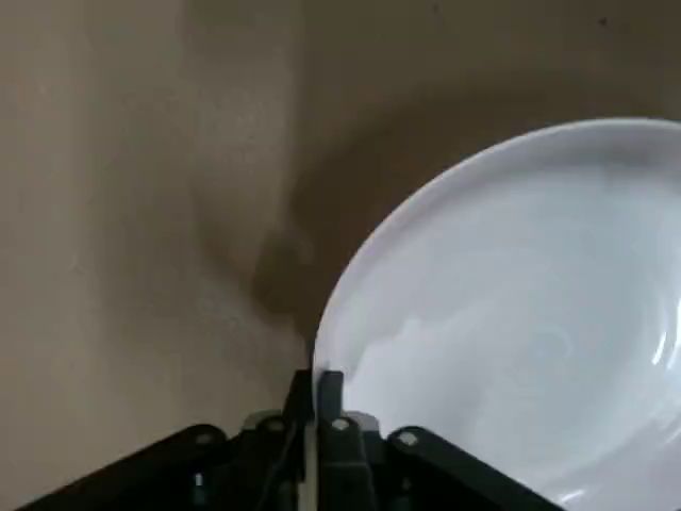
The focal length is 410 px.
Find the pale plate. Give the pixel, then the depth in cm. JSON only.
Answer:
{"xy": [511, 320], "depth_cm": 15.8}

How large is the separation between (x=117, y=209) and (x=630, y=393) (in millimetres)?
211

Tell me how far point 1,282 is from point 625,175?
0.219m

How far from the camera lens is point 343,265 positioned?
153mm

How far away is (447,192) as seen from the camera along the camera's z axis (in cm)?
13.1

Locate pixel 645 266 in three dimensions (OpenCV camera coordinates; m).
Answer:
(0.112, 0.002, 0.151)

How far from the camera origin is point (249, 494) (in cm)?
7.7

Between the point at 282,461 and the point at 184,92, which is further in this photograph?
the point at 184,92

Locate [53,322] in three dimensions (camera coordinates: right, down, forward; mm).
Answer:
(-109, 23, 154)

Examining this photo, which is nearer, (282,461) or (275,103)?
(282,461)

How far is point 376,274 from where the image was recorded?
14.2cm

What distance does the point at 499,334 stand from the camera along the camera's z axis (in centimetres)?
15.9

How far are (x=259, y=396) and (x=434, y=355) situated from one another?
2.91 inches

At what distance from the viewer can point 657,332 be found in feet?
0.529

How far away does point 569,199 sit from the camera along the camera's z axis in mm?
140

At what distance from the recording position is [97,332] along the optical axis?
0.157 metres

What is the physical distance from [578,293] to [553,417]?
5.6 centimetres
